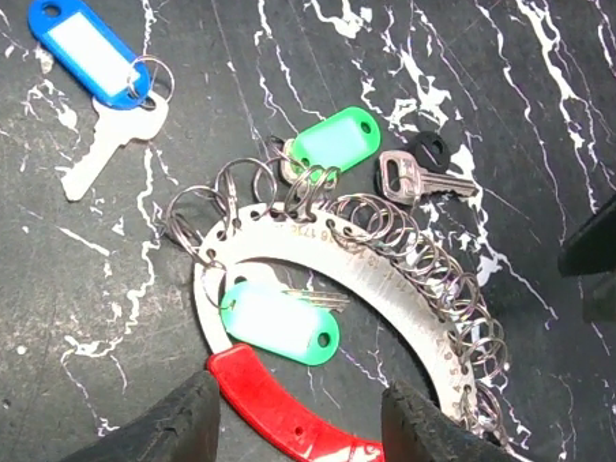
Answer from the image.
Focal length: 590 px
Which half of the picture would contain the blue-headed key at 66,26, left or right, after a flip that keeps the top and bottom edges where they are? right
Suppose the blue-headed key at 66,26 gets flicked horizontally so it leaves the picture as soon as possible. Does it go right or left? left
